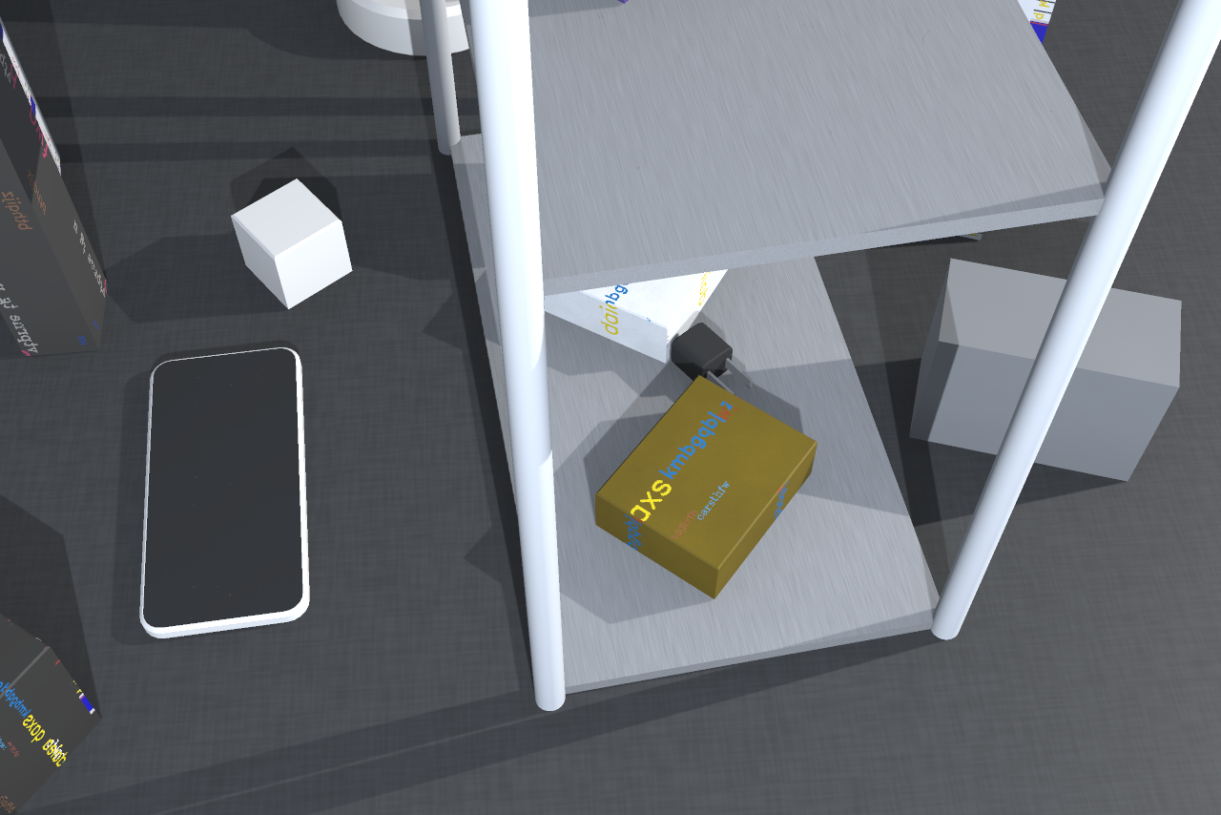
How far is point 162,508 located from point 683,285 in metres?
0.274

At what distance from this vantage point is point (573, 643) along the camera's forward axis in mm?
634

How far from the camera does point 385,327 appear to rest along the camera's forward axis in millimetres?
747

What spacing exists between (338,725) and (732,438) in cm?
21.9

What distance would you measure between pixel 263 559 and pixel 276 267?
0.518 ft

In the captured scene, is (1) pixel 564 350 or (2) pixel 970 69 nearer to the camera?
(2) pixel 970 69

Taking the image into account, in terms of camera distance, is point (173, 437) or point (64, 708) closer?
point (64, 708)

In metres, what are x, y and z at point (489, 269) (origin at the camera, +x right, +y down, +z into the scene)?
(-0.064, -0.074, 0.762)

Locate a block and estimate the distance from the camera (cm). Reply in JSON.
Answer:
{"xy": [1002, 352], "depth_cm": 64.2}

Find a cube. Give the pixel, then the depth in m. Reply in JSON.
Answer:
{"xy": [292, 242], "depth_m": 0.727}

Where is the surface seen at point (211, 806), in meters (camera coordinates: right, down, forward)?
(-0.167, 0.167, 0.597)

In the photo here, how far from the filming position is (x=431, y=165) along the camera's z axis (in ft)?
2.680

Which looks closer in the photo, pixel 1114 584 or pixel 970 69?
pixel 970 69

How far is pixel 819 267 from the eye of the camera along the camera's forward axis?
0.773 meters

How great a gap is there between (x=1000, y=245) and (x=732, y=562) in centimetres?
26.6

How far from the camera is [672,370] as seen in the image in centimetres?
72.3

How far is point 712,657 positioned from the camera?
630 millimetres

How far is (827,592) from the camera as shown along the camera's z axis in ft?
2.130

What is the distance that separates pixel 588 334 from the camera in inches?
28.98
